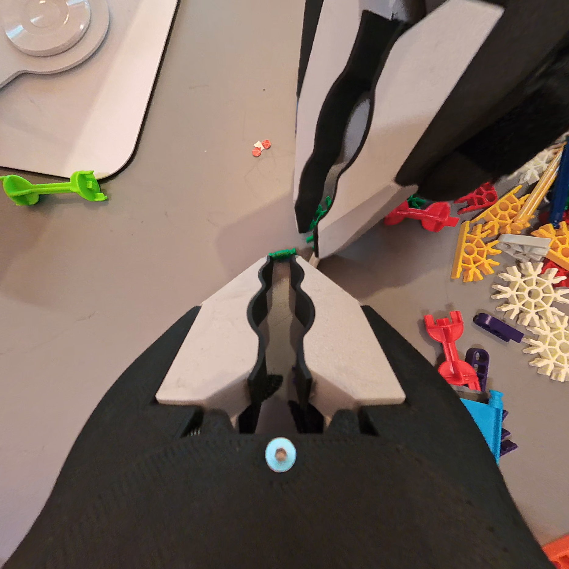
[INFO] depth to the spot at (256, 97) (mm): 177
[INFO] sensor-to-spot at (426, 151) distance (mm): 71
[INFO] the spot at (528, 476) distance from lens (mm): 140
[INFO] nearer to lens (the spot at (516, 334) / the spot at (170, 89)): spot at (516, 334)
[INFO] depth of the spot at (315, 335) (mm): 82
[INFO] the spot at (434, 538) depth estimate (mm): 40
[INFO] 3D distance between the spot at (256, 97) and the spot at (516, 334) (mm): 227
